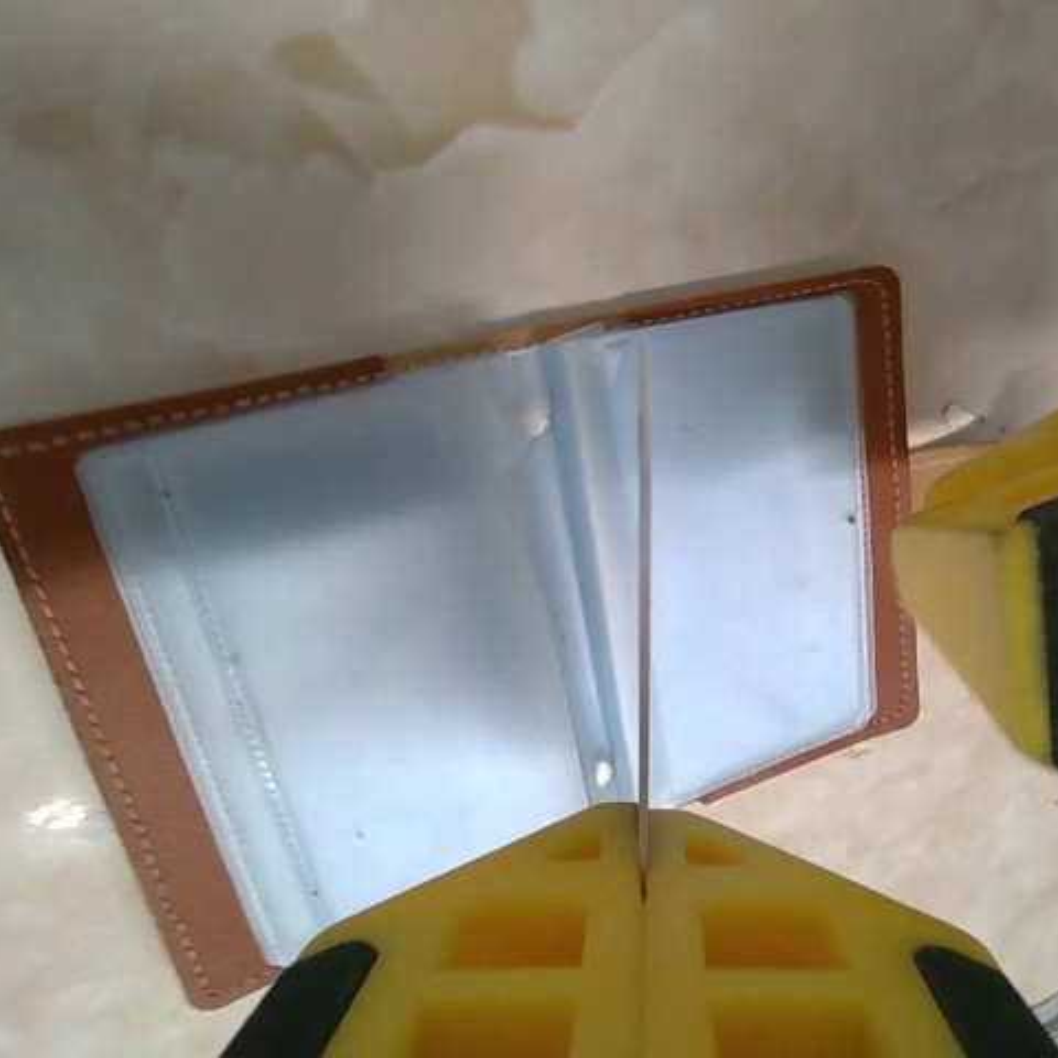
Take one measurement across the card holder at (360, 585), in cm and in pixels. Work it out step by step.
Physical span ≈ 16.0 cm
Edge pixels: (81, 728), (897, 402)
Span in the image = √((897 - 81)² + (728 - 402)²) = 879 px
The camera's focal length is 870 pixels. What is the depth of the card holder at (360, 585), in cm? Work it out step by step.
Depth = focal length × physical span / span in the image = 870 × 16.0 / 879 = 15.8 cm
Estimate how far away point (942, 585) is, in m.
0.127
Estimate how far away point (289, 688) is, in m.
0.150
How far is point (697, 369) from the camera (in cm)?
15.7
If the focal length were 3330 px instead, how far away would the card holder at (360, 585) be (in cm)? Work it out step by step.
Depth = focal length × physical span / span in the image = 3330 × 16.0 / 879 = 60.6 cm
